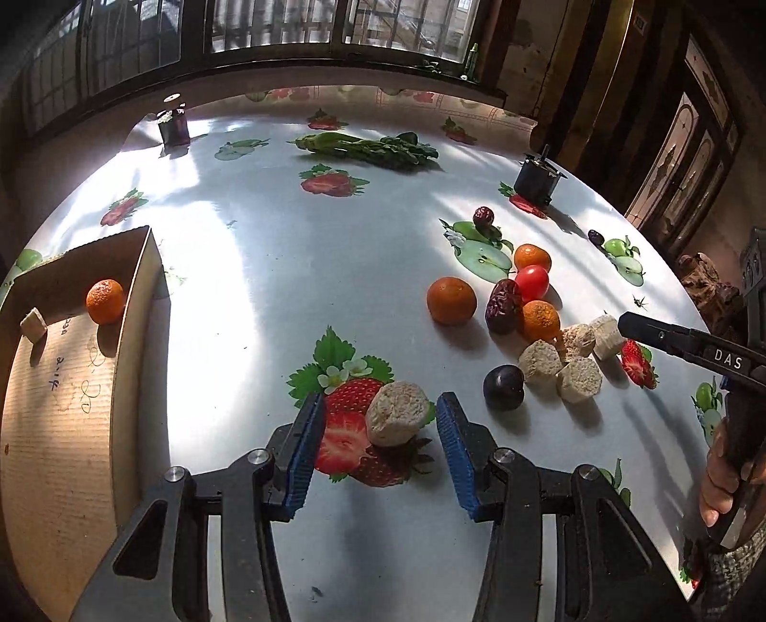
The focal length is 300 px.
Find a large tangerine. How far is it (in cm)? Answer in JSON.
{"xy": [451, 300], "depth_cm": 17.6}
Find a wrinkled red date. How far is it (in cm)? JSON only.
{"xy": [503, 306], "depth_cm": 17.9}
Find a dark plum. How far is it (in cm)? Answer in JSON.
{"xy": [504, 386], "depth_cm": 14.7}
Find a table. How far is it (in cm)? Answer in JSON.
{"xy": [249, 268], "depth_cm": 19.5}
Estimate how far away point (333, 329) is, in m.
0.175
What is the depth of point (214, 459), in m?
0.117
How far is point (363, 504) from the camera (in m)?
0.118
